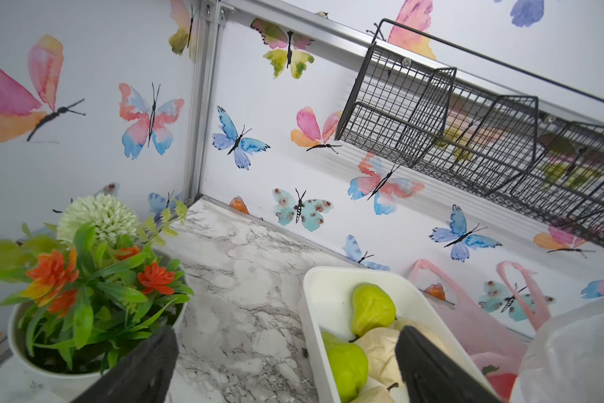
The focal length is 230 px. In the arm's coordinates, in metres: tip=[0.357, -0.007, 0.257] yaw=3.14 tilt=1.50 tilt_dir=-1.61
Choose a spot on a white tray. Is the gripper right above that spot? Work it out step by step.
White tray: at (331, 284)
Going straight down, the gripper lands: below the image
Gap right in the image ~ 0.166 m
Gap up in the image ~ 0.226 m
Image right, in the arm's axes = (cos(yaw), sin(yaw)) = (cos(3.14), sin(3.14)) = (-1.000, 0.002)
Image up, in the arm's axes = (-sin(yaw), cos(yaw)) = (-0.002, -1.000)
Move = gap right * image right + gap up * image up = 0.166 * (-1.000, 0.002) + 0.226 * (-0.002, -1.000) = (-0.166, -0.226) m
Goal = tip + move = (0.357, -0.007) + (-0.166, -0.226) = (0.191, -0.233) m
Distance to move = sqrt((-0.166)**2 + (-0.226)**2) = 0.280 m
Lined up (within 0.02 m)? 0.280 >= 0.02, so no
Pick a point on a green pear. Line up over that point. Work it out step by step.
Green pear: at (373, 307)
Going straight down, the gripper lands: below the image
Gap right in the image ~ 0.223 m
Gap up in the image ~ 0.181 m
Image right, in the arm's axes = (cos(yaw), sin(yaw)) = (cos(3.14), sin(3.14)) = (-1.000, 0.002)
Image up, in the arm's axes = (-sin(yaw), cos(yaw)) = (-0.002, -1.000)
Move = gap right * image right + gap up * image up = 0.223 * (-1.000, 0.002) + 0.181 * (-0.002, -1.000) = (-0.223, -0.181) m
Goal = tip + move = (0.357, -0.007) + (-0.223, -0.181) = (0.134, -0.188) m
Distance to move = sqrt((-0.223)**2 + (-0.181)**2) = 0.287 m
Lined up to begin with (within 0.02 m)? 0.287 >= 0.02, so no
